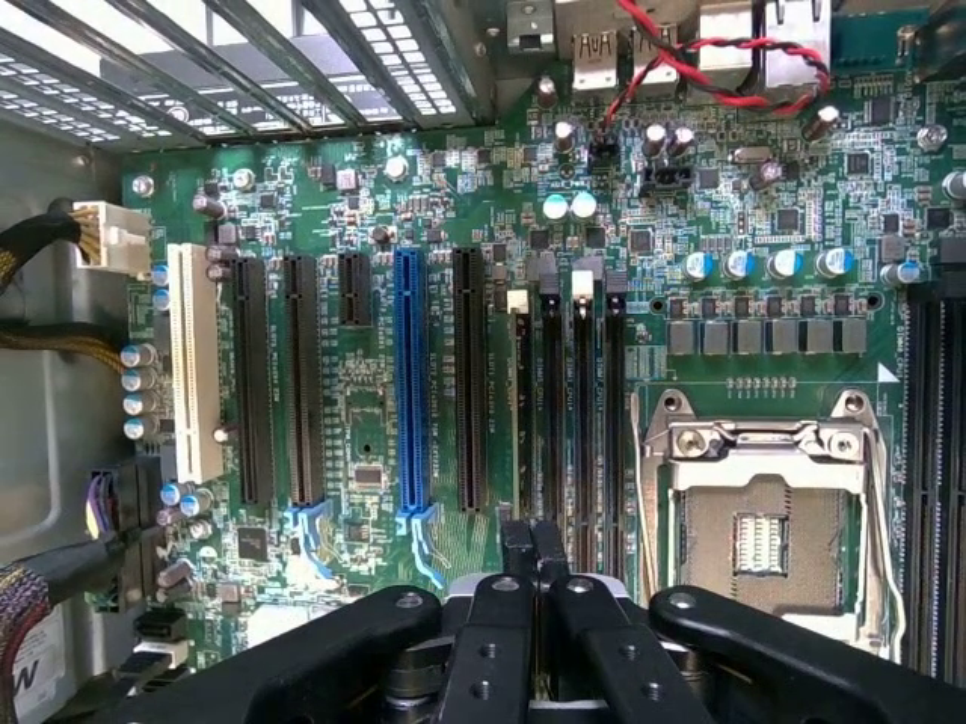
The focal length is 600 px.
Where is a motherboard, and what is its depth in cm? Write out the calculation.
Position in the image: (628, 335)
Edge pixels: (131, 368), (909, 357)
Span in pixels = √((909 − 131)² + (368 − 357)²) = 778 px
Real span ≈ 27.0 cm
Distance from the camera = focal length × real span / span in pixels = 600 × 27.0 / 778 = 20.8 cm
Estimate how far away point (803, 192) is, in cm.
18.8
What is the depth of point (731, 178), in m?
0.192
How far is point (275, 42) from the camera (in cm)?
14.6
